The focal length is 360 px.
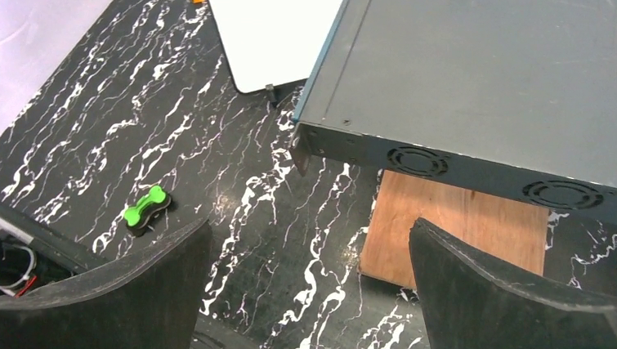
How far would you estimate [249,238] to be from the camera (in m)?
0.537

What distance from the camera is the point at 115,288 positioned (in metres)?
0.077

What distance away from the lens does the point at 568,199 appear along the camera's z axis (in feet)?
0.624

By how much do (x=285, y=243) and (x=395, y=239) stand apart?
0.158m

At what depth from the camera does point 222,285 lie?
0.514 meters

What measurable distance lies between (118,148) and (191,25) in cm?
30.7

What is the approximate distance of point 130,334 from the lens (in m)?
0.083

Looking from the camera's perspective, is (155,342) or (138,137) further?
(138,137)

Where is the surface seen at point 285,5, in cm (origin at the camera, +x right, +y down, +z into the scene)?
(-3.6, -27.0, 56.7)

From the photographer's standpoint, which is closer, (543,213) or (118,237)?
(543,213)

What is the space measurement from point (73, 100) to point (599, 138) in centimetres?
86.3

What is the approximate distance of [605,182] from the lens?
16.8 cm

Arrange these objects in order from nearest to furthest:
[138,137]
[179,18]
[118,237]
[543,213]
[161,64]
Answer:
[543,213] → [118,237] → [138,137] → [161,64] → [179,18]

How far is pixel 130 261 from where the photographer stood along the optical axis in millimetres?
96

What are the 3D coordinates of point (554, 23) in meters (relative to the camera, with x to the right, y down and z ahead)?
(0.151, -0.093, 0.214)

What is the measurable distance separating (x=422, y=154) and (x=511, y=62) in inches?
3.07

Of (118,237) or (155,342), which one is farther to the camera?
(118,237)

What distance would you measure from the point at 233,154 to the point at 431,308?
0.520 m

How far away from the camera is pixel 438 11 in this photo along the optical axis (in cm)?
23.6

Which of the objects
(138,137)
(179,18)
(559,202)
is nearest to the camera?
(559,202)

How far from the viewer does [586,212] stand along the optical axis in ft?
0.638

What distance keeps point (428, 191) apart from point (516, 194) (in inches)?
11.79

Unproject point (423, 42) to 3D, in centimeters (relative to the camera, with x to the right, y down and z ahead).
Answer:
(7.4, -8.5, 22.7)
